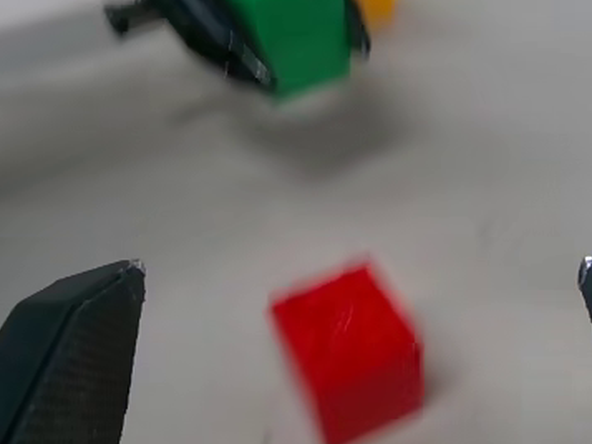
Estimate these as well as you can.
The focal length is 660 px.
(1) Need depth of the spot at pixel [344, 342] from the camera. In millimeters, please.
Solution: ~160 mm.
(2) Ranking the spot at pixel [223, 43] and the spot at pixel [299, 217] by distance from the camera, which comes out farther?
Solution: The spot at pixel [299, 217].
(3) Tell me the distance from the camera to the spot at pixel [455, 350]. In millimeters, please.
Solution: ~193 mm.
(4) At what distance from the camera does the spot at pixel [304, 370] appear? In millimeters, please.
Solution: ~158 mm.
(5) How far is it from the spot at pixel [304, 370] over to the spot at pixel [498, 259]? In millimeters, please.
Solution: ~89 mm.
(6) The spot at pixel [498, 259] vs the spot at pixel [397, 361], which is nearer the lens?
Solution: The spot at pixel [397, 361].
